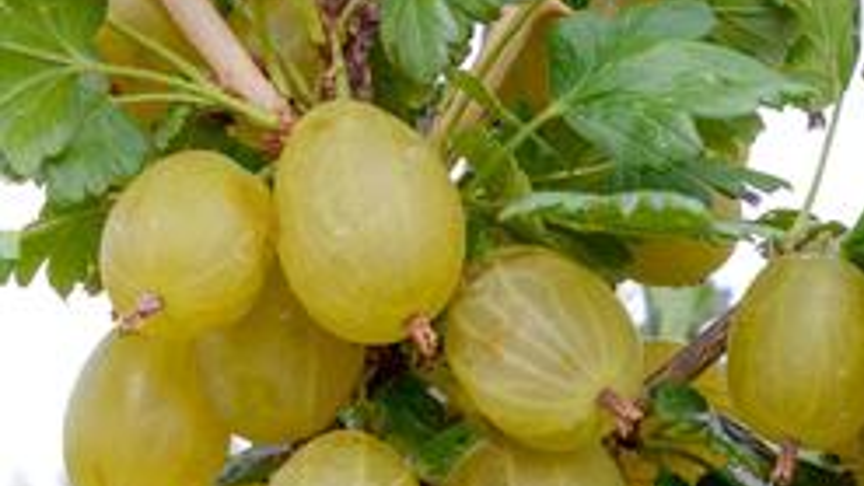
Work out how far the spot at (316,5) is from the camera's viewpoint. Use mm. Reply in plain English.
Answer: The distance from the camera to the spot at (316,5) is 412 millimetres.
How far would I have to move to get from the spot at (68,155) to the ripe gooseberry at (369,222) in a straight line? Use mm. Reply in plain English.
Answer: The spot at (68,155) and the ripe gooseberry at (369,222) sit about 43 millimetres from each other.
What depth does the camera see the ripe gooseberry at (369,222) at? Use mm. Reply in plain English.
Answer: The distance from the camera to the ripe gooseberry at (369,222) is 379 millimetres.
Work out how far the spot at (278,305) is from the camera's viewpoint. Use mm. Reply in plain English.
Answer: The image puts the spot at (278,305) at a depth of 400 millimetres.
